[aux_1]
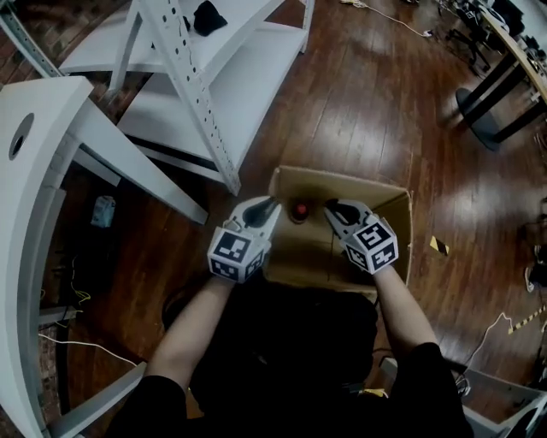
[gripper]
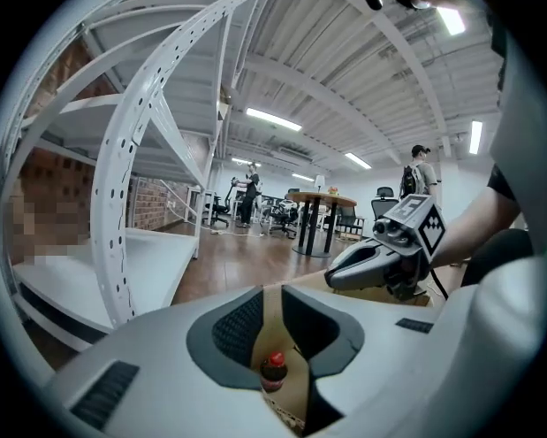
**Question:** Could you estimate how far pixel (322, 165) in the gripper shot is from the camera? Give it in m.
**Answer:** 5.13

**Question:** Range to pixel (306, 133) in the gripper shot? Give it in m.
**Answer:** 3.51

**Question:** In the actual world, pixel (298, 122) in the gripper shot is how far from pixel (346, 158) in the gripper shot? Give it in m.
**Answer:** 2.38

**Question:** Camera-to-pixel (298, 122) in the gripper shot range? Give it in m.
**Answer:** 3.04

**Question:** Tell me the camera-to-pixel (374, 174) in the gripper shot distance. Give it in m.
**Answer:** 4.07

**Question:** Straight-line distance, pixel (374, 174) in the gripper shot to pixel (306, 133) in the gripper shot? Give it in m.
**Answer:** 2.93

